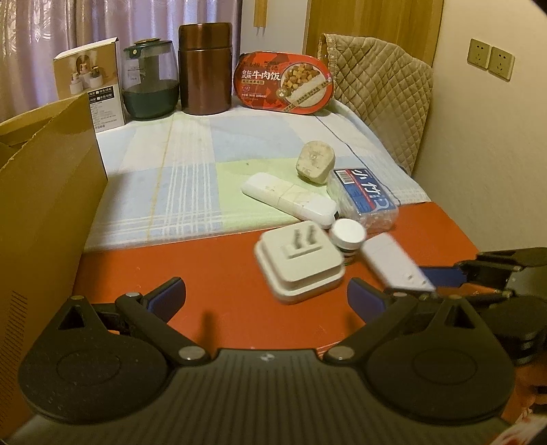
[request] Putting the square white plug adapter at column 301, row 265 and the brown canister in a lunchbox without changing their sideways order in the image, on which side does the square white plug adapter end up: left or right? Answer in JSON.
[reply] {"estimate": "right"}
[request] From the viewpoint of someone facing the lens, which side is the square white plug adapter on when compared to the brown canister, left or right? Answer in JSON.
[reply] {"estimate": "left"}
[request] Would you advise leaving a bigger empty area for the red meal box at column 283, row 82 than for the square white plug adapter on a desk? Answer in JSON.
[reply] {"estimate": "yes"}
[request] After turning this image 90 degrees to the right, is the cardboard box at column 52, row 169 in the top or bottom half? Answer in JSON.
[reply] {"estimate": "top"}
